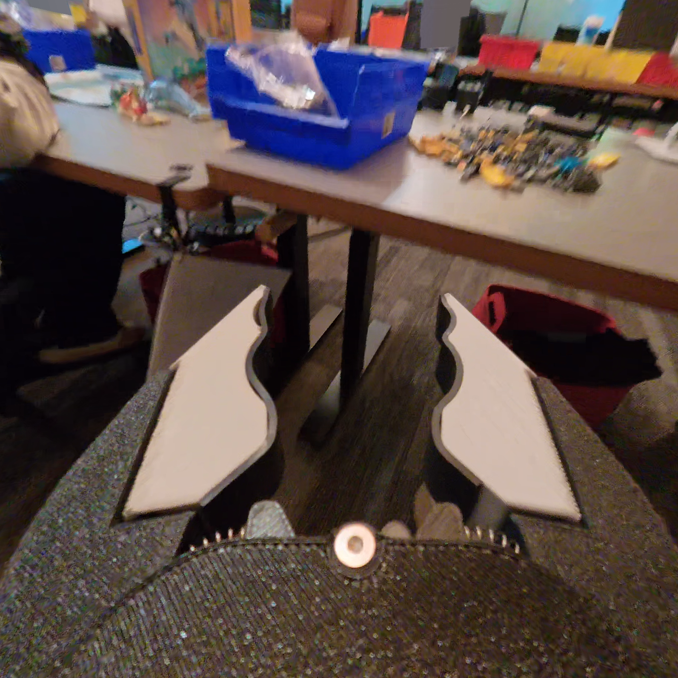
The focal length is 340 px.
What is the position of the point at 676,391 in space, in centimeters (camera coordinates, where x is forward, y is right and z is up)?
(112.7, 119.5, -18.6)

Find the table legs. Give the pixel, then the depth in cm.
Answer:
(361, 318), 92.9 cm

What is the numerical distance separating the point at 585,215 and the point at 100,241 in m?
0.93

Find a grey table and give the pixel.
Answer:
(549, 212)

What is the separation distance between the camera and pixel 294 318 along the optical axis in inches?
41.35

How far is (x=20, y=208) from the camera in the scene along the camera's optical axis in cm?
64.4

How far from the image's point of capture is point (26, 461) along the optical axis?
91.1 centimetres

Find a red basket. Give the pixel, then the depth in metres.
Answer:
[562,344], 0.724 metres

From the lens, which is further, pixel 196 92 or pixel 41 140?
pixel 196 92

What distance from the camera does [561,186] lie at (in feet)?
1.35

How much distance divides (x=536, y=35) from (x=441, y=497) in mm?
6246

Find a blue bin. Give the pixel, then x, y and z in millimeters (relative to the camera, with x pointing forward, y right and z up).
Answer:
(300,137), at (425, -45, 252)

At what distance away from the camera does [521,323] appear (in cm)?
116.4

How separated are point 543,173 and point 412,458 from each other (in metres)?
0.75

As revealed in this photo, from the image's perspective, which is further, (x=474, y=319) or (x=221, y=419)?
(x=474, y=319)

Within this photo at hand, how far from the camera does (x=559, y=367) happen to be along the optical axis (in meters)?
0.77

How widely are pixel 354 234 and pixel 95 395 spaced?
90.2cm

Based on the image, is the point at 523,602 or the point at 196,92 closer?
the point at 523,602

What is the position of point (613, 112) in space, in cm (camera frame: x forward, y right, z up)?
(153.1, 133.8, 109.3)

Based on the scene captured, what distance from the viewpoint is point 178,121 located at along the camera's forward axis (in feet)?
2.35

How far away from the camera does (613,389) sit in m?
0.82
